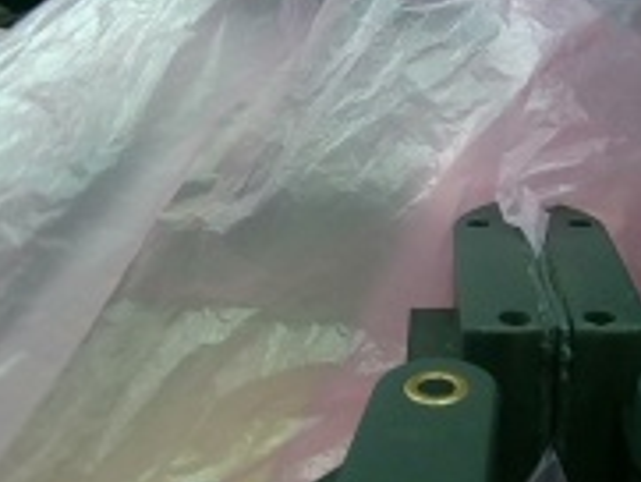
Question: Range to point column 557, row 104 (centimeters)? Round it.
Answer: Roughly 15 cm

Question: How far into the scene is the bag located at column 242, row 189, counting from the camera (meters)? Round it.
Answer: Roughly 0.17 m

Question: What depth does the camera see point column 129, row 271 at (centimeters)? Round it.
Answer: Roughly 17 cm

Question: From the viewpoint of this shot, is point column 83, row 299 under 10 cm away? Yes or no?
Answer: No

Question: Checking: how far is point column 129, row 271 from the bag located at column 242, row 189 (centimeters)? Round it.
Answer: Roughly 3 cm

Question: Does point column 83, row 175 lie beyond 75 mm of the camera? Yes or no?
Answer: Yes

